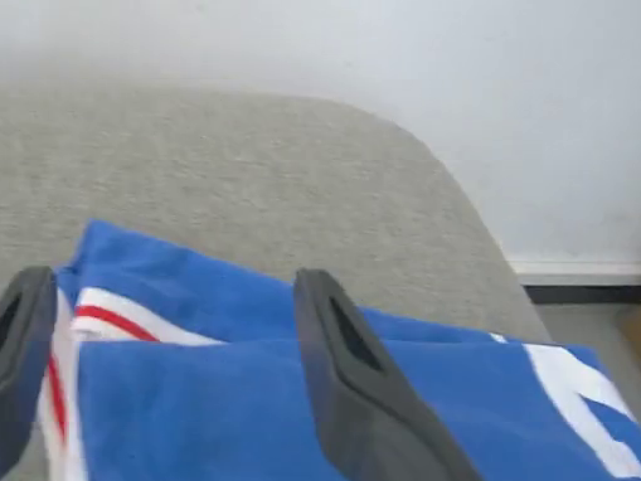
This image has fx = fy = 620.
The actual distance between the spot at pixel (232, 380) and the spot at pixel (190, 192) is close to 4.6 inches.
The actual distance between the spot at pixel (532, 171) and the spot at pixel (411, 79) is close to 7.1 inches.
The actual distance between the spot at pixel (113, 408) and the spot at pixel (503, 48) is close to 16.6 inches.
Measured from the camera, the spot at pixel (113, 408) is 6.8 inches away.
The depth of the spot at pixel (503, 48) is 19.4 inches.
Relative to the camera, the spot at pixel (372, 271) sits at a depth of 11.3 inches.
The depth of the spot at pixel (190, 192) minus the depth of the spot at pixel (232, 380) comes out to 3.7 inches.
